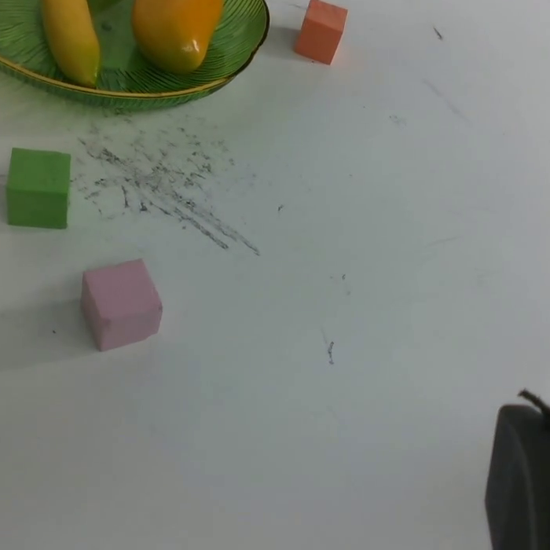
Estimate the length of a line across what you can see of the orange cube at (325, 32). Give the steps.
Physical span ≈ 3.5 cm
Edges: (302, 24), (340, 38)
Apparent span = √((340 - 302)² + (38 - 24)²) = 40 px
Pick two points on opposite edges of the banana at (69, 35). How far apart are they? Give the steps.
Physical span ≈ 3.4 cm
Edges: (47, 41), (94, 29)
Apparent span = √((94 - 47)² + (41 - 29)²) = 49 px
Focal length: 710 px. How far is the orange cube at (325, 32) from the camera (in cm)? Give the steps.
Distance = focal length × physical span / apparent span = 710 × 3.5 / 40 = 62.1 cm
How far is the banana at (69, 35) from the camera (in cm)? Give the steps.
Distance = focal length × physical span / apparent span = 710 × 3.4 / 49 = 49.3 cm
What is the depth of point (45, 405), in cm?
38.4
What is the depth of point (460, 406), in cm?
46.9
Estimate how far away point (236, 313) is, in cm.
46.1
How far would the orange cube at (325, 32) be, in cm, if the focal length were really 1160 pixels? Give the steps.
Distance = focal length × physical span / apparent span = 1160 × 3.5 / 40 = 101.5 cm
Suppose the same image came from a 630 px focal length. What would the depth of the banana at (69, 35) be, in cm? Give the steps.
Distance = focal length × physical span / apparent span = 630 × 3.4 / 49 = 43.7 cm
